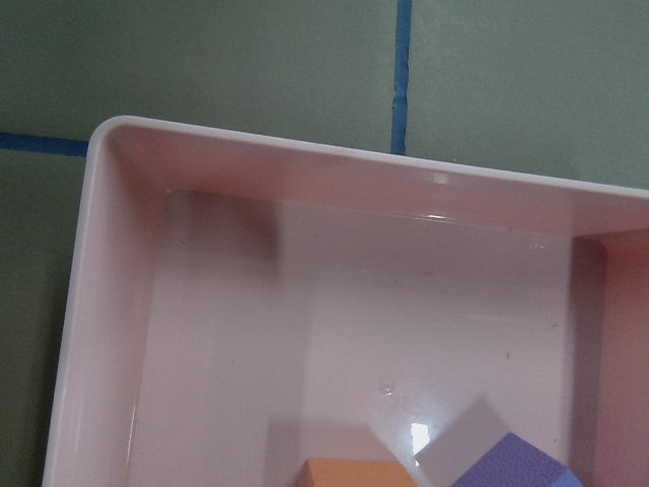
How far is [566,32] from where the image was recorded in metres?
0.344

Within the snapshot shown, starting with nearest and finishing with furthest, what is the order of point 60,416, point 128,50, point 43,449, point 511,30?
point 60,416 → point 43,449 → point 128,50 → point 511,30

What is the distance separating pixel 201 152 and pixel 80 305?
0.086 meters

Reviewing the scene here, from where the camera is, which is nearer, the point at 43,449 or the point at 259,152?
the point at 259,152

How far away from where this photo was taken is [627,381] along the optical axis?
0.309 metres

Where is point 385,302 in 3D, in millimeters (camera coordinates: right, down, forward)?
(40, 37, 310)

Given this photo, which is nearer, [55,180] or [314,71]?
[55,180]

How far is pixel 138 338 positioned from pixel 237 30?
8.08 inches

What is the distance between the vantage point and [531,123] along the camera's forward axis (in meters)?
0.335

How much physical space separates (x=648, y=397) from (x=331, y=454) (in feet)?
0.661

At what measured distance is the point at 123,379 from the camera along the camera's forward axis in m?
0.256

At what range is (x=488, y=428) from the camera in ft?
1.032

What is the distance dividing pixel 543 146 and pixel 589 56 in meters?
0.080

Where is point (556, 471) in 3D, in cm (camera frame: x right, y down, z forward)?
(12.9, 12.5, 26.2)

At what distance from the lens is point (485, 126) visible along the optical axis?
1.083ft

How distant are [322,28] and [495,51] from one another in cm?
12.4

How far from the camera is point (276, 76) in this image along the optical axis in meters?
0.312

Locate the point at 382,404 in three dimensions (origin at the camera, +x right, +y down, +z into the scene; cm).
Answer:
(3.7, 10.2, 30.6)

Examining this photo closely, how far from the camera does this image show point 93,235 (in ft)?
0.652

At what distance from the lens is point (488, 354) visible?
0.318 meters

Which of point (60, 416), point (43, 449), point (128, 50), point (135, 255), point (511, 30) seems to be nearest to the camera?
point (60, 416)

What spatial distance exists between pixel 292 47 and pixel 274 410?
237mm

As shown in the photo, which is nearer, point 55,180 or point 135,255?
point 135,255
